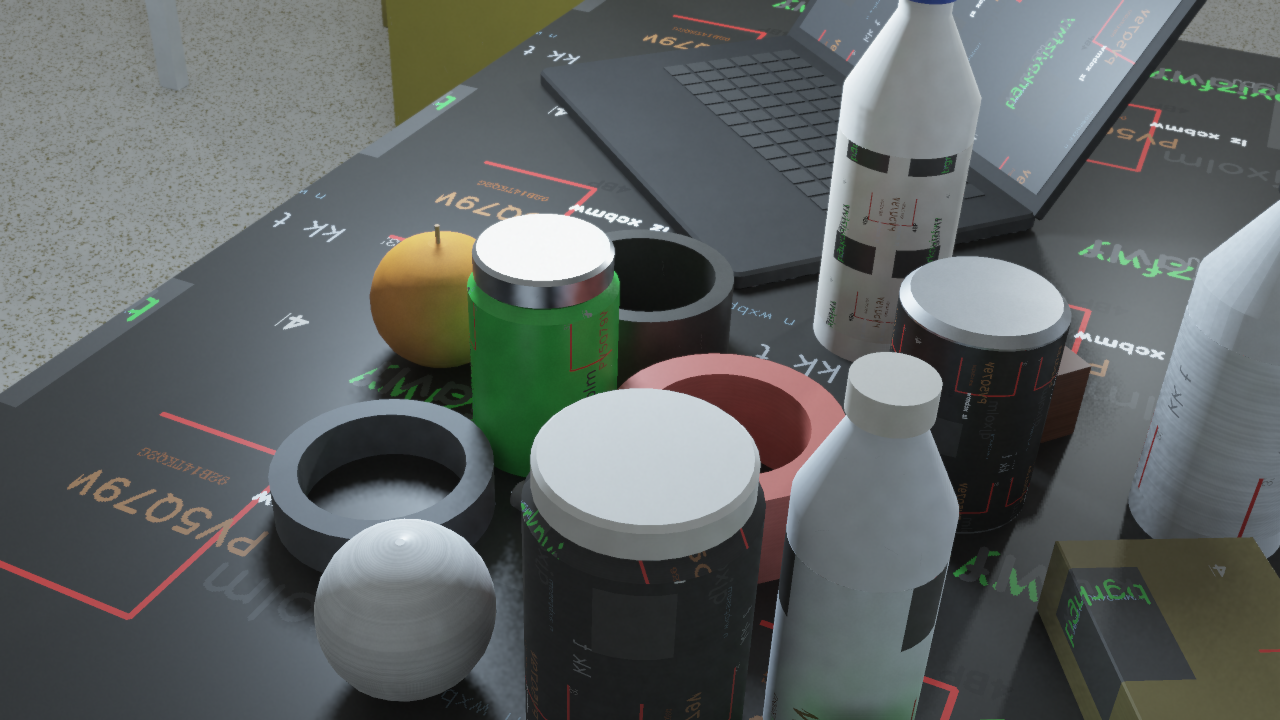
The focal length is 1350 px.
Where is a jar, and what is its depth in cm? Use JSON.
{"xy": [640, 560], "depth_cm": 42.9}
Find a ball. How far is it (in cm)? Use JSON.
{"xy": [405, 610], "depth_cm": 49.1}
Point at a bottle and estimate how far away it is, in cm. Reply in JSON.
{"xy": [864, 554], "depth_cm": 44.1}
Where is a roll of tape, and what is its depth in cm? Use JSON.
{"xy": [374, 438], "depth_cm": 65.2}
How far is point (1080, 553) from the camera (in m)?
0.556
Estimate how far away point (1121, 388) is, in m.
0.725
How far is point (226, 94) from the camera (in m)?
2.722
